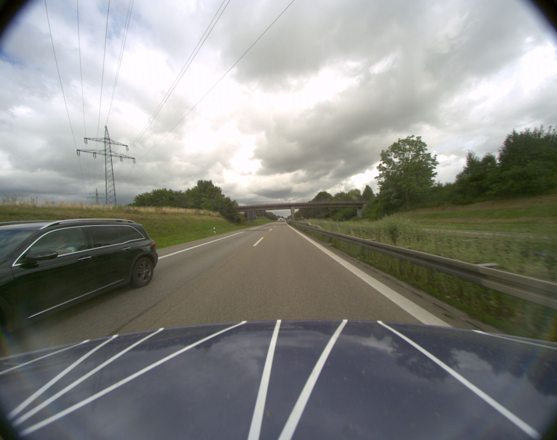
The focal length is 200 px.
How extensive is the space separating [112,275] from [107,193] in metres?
78.5

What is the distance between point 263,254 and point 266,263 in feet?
6.79

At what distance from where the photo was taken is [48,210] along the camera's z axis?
12.0m

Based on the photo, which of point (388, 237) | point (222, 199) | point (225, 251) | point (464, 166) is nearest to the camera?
point (388, 237)

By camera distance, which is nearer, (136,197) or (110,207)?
(110,207)

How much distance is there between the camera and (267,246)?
12260 mm

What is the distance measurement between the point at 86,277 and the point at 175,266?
13.9ft

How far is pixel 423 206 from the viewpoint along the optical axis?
30.6m

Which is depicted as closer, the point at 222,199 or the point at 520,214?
the point at 520,214

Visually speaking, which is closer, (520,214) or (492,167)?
(520,214)

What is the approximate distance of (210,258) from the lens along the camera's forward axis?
8835 millimetres

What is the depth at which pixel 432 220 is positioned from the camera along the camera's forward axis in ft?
83.5

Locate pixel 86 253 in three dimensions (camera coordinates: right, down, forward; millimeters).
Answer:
(-3754, 603, 3809)

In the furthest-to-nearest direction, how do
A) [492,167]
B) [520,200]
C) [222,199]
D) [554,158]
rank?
1. [222,199]
2. [492,167]
3. [520,200]
4. [554,158]

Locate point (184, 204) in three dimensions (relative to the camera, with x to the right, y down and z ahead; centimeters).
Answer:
(-2810, -527, 5802)

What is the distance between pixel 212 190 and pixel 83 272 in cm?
5261

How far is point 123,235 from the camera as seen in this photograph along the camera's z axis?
460cm

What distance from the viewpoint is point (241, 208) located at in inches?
2582

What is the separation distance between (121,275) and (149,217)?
19037mm

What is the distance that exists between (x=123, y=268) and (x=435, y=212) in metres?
33.9

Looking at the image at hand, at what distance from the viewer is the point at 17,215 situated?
9.85m

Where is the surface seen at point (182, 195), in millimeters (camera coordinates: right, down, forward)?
(-30726, -8411, 62101)

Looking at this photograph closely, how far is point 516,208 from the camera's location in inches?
694
